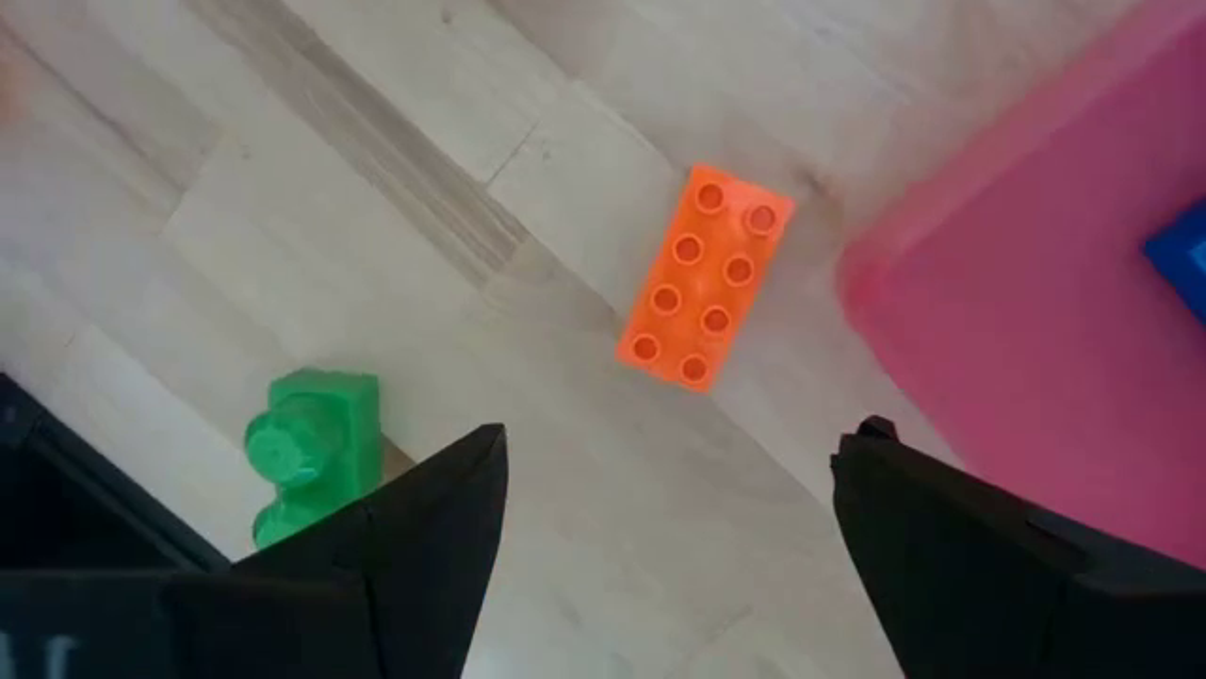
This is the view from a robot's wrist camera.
Wider than 2 centimeters? I mean the orange block at (730,217).
Yes
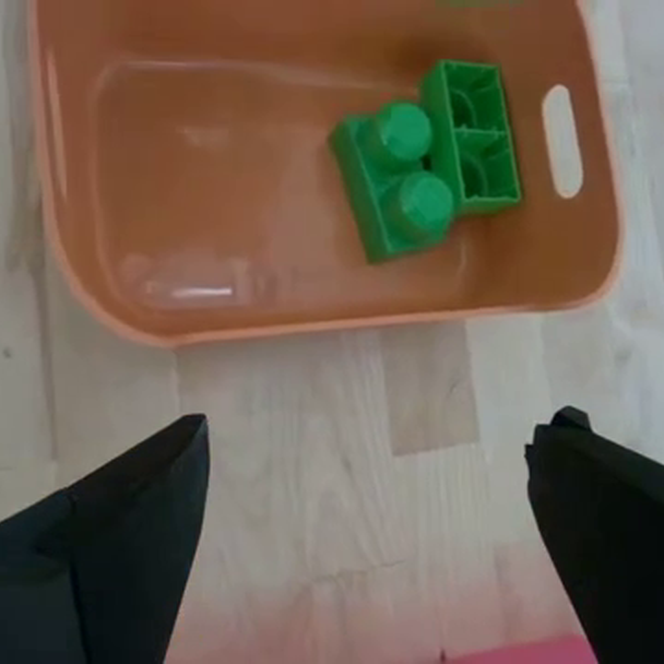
Wider than 7 centimeters? I mean the small green block at (403,200).
No
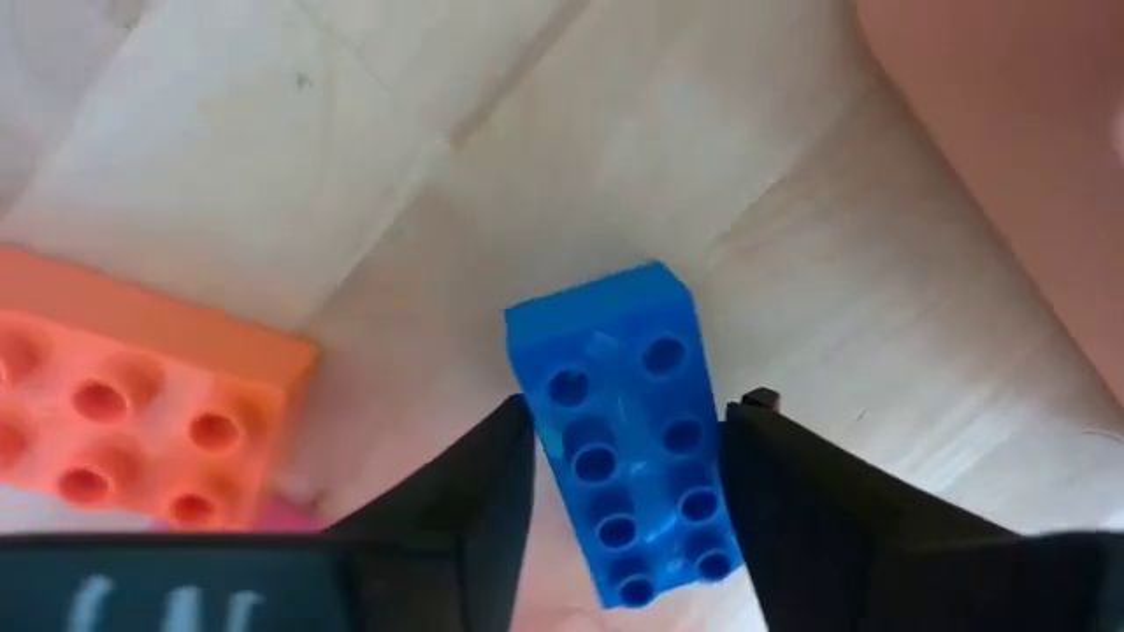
Wider than 1 centimeter? I mean the blue studded plastic brick.
Yes
